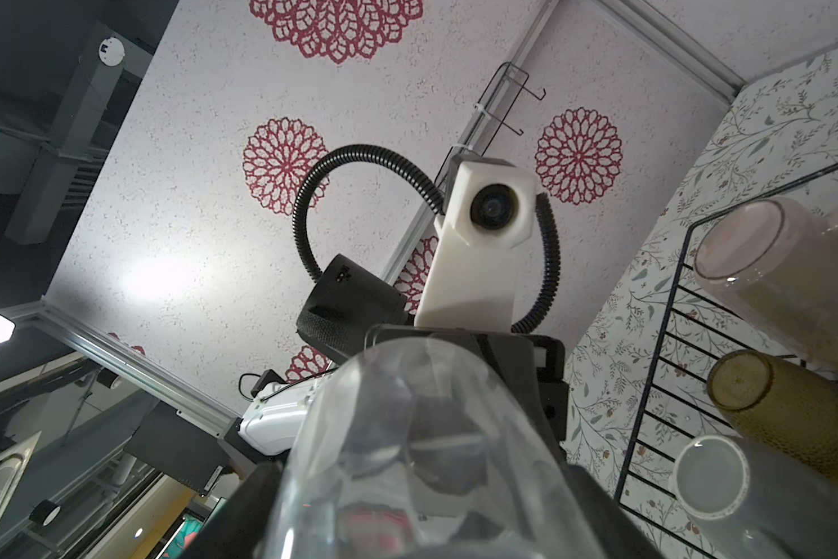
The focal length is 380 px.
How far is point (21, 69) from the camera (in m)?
2.215
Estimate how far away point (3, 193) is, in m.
2.038
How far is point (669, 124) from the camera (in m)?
0.730
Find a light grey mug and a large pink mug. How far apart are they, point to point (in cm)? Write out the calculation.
Light grey mug: at (802, 535), depth ≈ 21.3 cm
Large pink mug: at (779, 265), depth ≈ 26.8 cm
Difference in the image plane ≈ 14.9 cm
Depth difference = 26.8 − 21.3 = 5.5 cm
Distance = √(difference in the image plane² + depth difference²) = √(14.9² + 5.5²) = 15.9 cm
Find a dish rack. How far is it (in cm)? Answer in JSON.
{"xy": [685, 338], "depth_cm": 48.8}
